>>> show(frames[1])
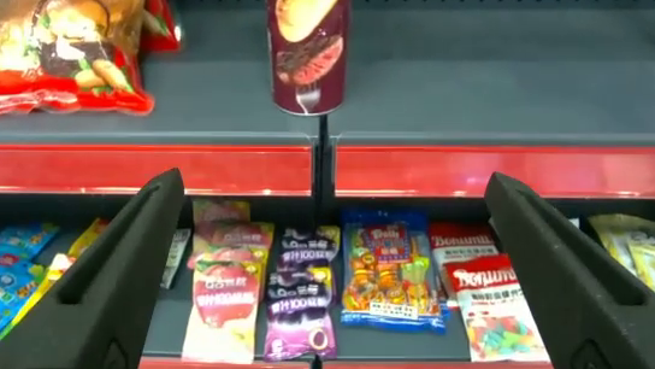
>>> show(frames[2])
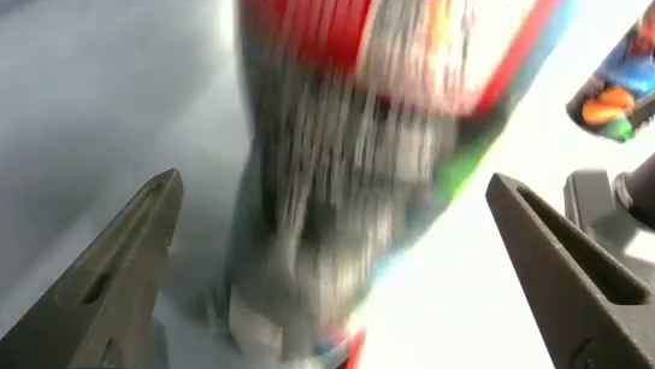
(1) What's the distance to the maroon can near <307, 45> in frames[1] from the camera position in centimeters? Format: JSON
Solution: {"result_cm": 29.8}
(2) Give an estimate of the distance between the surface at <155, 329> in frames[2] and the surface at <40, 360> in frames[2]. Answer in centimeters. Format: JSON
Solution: {"result_cm": 10.6}
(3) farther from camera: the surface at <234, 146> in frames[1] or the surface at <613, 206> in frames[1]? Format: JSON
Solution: {"result": "surface at <613, 206> in frames[1]"}
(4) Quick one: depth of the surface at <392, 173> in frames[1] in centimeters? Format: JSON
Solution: {"result_cm": 31.2}
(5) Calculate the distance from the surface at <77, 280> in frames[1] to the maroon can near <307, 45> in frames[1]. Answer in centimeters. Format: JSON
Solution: {"result_cm": 25.4}
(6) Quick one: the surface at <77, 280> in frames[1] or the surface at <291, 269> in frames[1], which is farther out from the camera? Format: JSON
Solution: {"result": "surface at <291, 269> in frames[1]"}
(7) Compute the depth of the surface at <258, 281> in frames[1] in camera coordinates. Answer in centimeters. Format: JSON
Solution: {"result_cm": 63.7}
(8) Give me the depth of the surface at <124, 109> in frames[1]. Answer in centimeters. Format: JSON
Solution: {"result_cm": 33.8}
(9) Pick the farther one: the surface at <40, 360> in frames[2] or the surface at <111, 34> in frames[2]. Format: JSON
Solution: {"result": "surface at <111, 34> in frames[2]"}
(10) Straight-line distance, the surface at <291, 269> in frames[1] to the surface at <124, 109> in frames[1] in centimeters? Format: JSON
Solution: {"result_cm": 42.0}
